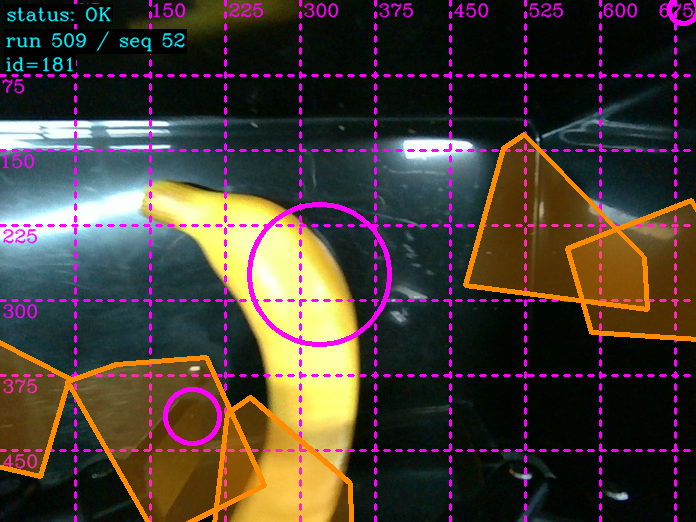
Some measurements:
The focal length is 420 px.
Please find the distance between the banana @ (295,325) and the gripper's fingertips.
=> 5cm.
